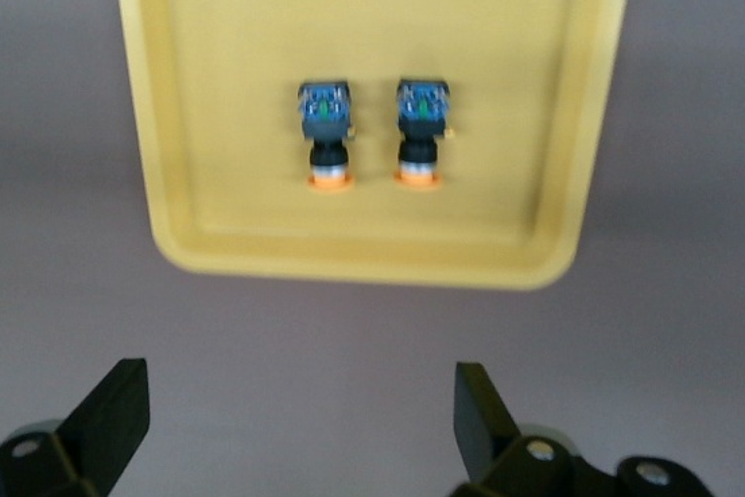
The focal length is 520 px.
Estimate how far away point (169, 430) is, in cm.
53.4
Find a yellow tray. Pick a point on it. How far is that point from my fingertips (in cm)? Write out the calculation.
Where the fingertips would meet: pixel (307, 373), depth ≈ 16.4 cm
Yellow tray: pixel (244, 7), depth ≈ 37.5 cm
Ahead = object depth − fingertip depth = 37.5 − 16.4 = 21.1 cm
Right of the fingertips ≈ -5.9 cm
Down from the fingertips ≈ -18.7 cm
Total distance = √(ahead² + right² + down²) = √(21.1² + (-5.9)² + (-18.7)²) = 28.8 cm
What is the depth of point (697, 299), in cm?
42.7
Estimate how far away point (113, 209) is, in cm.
44.6
